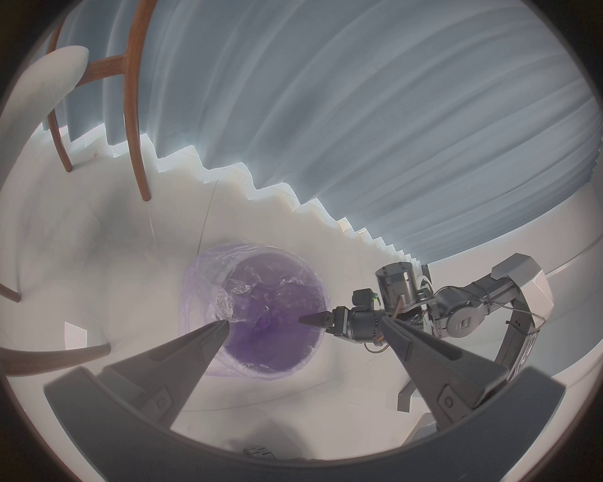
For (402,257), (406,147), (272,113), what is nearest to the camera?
(272,113)

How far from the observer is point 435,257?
151.4 centimetres

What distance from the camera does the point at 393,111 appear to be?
1.195ft

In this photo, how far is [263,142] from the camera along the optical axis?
1.587ft

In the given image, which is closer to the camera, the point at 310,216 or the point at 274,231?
the point at 274,231

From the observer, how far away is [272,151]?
1.571ft

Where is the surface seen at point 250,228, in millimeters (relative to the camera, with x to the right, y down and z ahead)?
(-180, -44, 559)

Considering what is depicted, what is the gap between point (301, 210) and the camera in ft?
2.495

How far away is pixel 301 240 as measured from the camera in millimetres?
691

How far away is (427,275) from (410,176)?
5.882ft

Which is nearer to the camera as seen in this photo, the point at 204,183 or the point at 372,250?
the point at 204,183

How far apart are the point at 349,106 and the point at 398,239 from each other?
1.018m

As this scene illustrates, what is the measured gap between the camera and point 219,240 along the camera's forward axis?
1.561 feet

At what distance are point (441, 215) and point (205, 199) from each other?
1245 mm

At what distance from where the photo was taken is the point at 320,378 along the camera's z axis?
1.651 feet

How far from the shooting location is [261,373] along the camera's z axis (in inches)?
8.03

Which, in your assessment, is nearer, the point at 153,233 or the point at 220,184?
the point at 153,233

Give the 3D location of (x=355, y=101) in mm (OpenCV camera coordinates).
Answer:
(149, -383, 347)

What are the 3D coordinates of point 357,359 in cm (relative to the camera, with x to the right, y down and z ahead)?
(26.4, 55.9, 64.4)

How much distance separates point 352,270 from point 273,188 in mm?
573

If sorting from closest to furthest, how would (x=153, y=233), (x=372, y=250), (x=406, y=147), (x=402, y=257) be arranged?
(x=153, y=233)
(x=406, y=147)
(x=372, y=250)
(x=402, y=257)

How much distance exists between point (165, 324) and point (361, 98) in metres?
0.781

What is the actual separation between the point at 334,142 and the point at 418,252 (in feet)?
4.628
